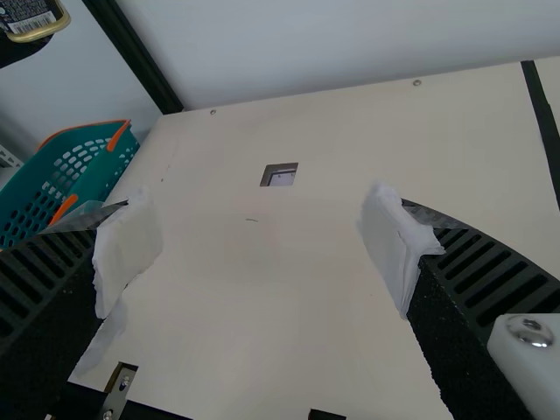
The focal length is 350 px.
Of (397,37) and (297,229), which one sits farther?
(397,37)

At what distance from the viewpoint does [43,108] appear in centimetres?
104.1

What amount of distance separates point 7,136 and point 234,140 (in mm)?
1023

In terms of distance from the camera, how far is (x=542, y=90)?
0.514m

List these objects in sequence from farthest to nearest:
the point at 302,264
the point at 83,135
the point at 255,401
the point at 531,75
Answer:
the point at 83,135 → the point at 531,75 → the point at 302,264 → the point at 255,401

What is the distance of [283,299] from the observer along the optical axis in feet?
1.492

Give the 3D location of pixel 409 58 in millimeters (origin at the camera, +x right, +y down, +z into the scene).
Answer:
(248, -291, 655)

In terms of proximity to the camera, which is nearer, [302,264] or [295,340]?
[295,340]

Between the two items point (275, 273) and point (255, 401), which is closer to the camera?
point (255, 401)

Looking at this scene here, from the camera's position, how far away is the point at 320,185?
552 mm

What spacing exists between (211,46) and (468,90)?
0.520 meters

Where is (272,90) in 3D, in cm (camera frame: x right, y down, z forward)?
(-1.9, -27.5, 79.4)

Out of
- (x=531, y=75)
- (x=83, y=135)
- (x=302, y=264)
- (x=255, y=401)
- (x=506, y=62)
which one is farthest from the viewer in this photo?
(x=83, y=135)

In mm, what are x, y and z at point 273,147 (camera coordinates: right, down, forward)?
(-14, -117, 649)

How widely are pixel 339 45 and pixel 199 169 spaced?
0.367 meters

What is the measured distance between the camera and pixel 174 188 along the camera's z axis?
0.675m

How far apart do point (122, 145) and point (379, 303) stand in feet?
2.173

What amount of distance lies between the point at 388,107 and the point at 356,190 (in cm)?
18.9

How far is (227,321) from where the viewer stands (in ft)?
1.524

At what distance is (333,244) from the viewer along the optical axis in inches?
18.82

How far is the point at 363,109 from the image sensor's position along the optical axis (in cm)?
62.3

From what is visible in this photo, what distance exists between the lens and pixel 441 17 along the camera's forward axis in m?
0.586

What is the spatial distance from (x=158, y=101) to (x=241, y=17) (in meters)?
0.312
